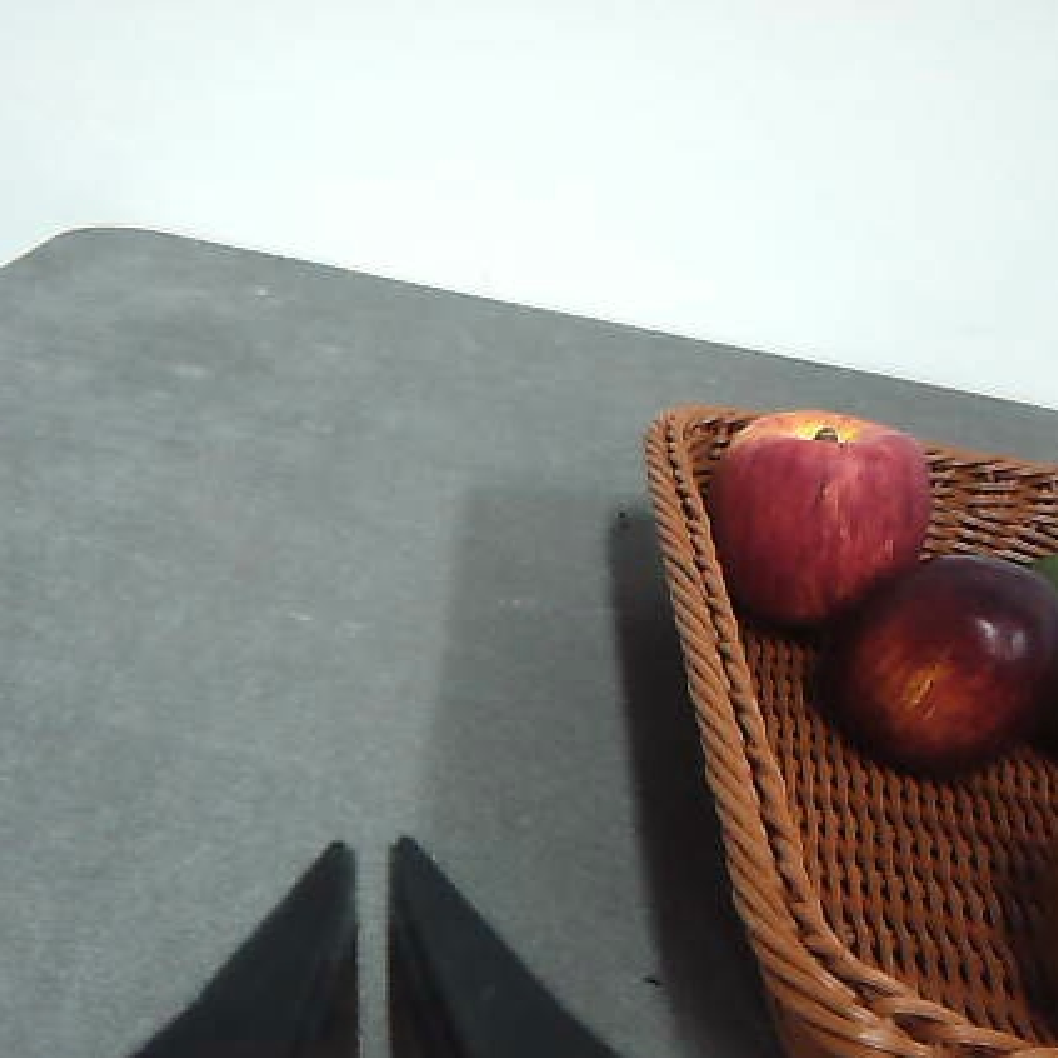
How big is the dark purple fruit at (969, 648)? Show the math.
Real span ≈ 6.8 cm
Endpoints: (859, 739), (1048, 583)
Span in the image = sqrt((1048 - 859)^2 + (739 - 583)^2) = 245 px
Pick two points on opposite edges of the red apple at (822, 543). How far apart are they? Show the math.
Real span ≈ 7.1 cm
Endpoints: (812, 410), (829, 617)
Span in the image = sqrt((829 - 812)^2 + (617 - 410)^2) = 208 px
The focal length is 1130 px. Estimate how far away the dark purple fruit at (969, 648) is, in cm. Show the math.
Distance = focal length * real span / span in the image = 1130 * 6.8 / 245 = 31.4 cm
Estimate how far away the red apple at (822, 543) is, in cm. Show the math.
Distance = focal length * real span / span in the image = 1130 * 7.1 / 208 = 38.6 cm
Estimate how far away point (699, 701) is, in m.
0.277
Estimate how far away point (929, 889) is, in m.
0.299
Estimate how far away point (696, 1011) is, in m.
0.265
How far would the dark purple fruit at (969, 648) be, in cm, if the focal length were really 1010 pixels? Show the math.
Distance = focal length * real span / span in the image = 1010 * 6.8 / 245 = 28.0 cm
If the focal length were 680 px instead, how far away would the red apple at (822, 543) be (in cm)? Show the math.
Distance = focal length * real span / span in the image = 680 * 7.1 / 208 = 23.2 cm
